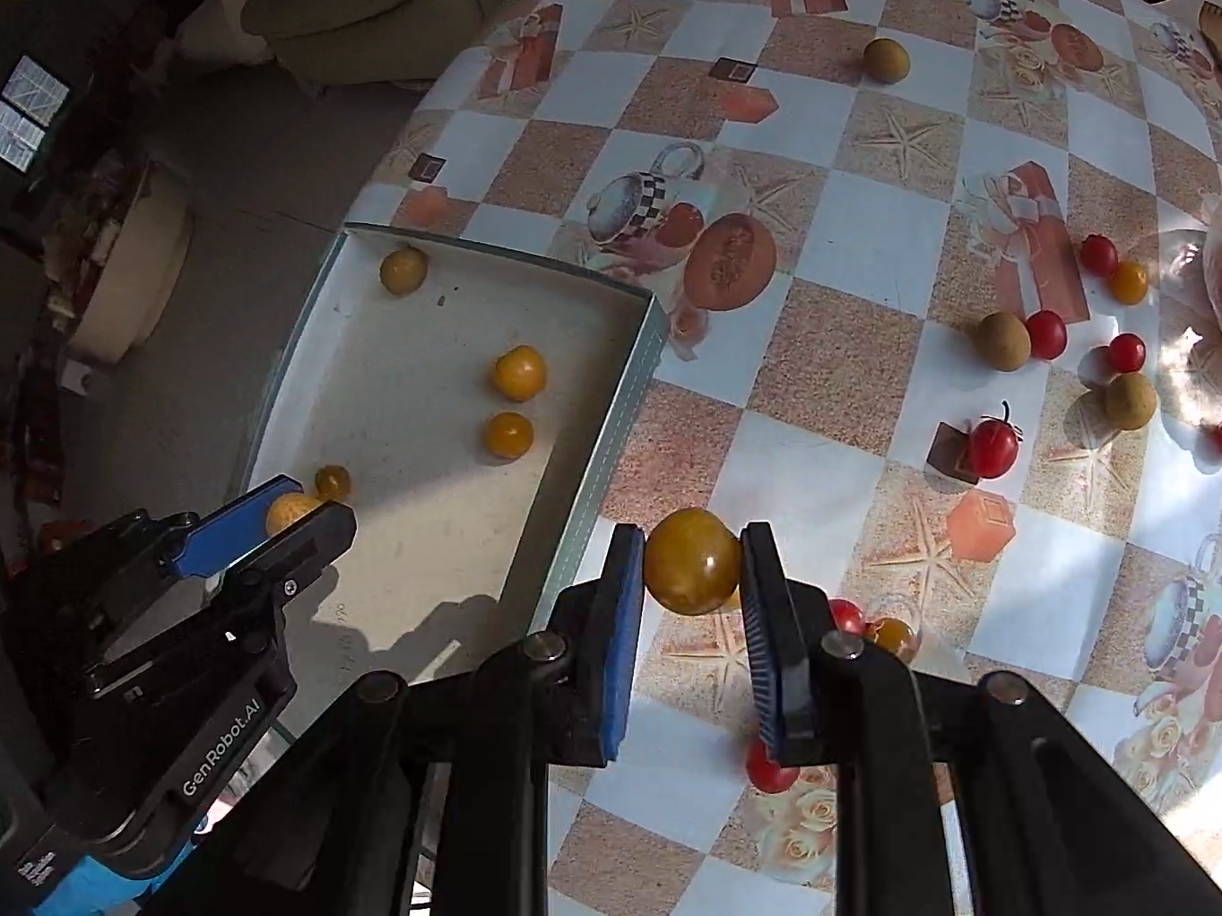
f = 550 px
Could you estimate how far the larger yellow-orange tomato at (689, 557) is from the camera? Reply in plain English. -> The camera sees the larger yellow-orange tomato at (689, 557) at a depth of 11 cm.
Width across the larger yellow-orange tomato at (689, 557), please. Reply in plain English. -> From the image, the width of the larger yellow-orange tomato at (689, 557) is estimated at 2 cm.
